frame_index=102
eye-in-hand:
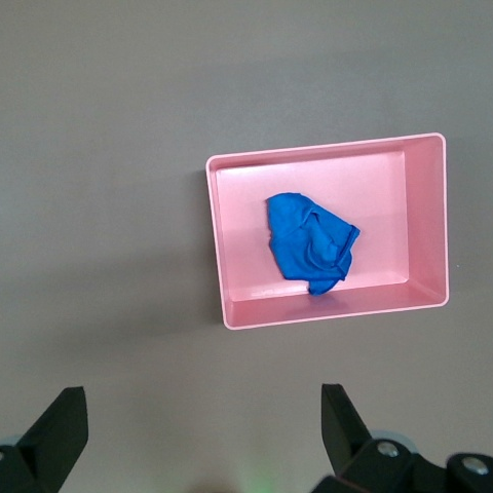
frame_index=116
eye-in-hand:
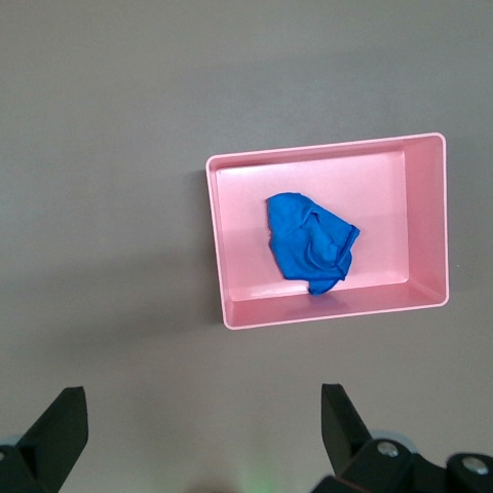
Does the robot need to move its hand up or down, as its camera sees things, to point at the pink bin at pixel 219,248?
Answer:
up
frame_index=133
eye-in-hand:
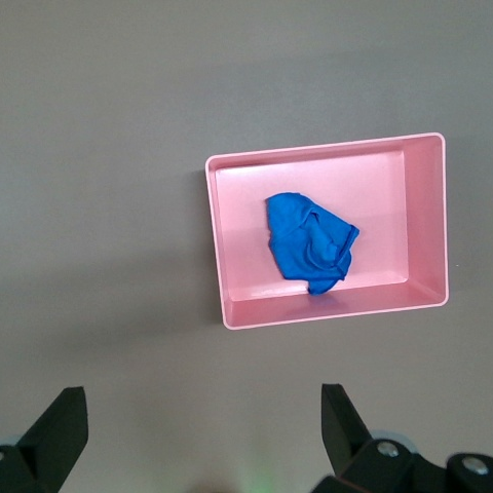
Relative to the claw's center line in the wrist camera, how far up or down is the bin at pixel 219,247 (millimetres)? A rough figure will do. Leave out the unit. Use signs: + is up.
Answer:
+11
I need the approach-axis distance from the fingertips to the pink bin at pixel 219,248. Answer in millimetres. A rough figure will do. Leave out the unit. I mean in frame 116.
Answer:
427
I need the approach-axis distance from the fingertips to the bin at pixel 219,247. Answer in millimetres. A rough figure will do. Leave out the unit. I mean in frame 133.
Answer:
440
